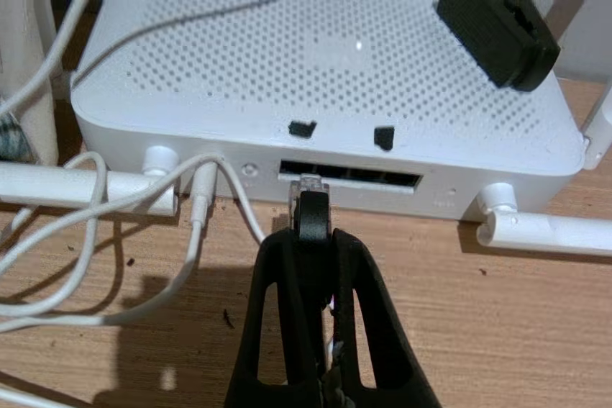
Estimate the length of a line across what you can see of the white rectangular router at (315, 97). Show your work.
Physical size ≈ 19.8 cm
Opposite edges: (75, 73), (575, 123)
Size in the image = sqrt((575 - 75)^2 + (123 - 73)^2) = 502 px
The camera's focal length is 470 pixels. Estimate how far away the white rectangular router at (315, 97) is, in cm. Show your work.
Distance = focal length * physical size / size in the image = 470 * 19.8 / 502 = 18.5 cm
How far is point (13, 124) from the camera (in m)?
0.168
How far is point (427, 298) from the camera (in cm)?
18.4
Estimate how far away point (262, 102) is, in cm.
17.7
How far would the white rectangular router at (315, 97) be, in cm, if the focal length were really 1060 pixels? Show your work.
Distance = focal length * physical size / size in the image = 1060 * 19.8 / 502 = 41.8 cm
